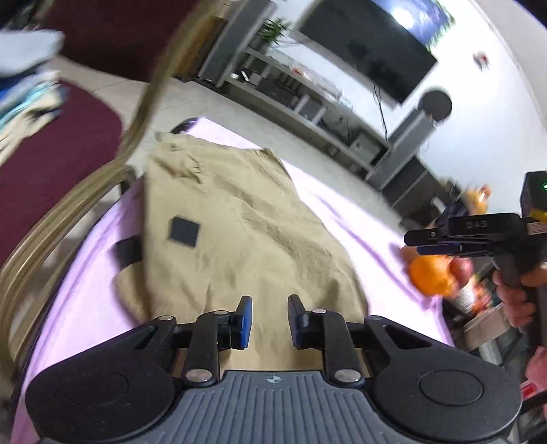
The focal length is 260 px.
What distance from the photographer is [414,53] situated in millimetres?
1614

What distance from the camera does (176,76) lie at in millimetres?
1714

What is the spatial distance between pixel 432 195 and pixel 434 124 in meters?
0.727

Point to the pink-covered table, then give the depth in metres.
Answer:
(359, 219), 0.567 metres

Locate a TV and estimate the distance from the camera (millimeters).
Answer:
(376, 44), 1642 millimeters

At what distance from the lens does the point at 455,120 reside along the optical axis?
1.956 meters

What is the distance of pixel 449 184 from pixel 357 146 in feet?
4.209

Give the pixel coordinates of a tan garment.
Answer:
(239, 232)

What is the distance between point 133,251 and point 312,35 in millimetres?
2373

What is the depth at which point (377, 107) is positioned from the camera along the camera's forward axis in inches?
81.97

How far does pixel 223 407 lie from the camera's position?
49mm

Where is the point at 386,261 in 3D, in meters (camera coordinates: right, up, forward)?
(0.239, -0.049, 0.496)

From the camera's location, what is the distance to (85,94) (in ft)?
0.768

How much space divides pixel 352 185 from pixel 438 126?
1.257 meters

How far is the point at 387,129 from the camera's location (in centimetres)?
221.6

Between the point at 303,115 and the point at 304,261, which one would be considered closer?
the point at 304,261

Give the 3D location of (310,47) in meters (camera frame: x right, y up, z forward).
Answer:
(0.327, 1.730, 1.780)

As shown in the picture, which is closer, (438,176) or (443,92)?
(443,92)

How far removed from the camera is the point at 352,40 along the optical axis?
64.93 inches

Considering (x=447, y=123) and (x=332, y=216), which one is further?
(x=447, y=123)
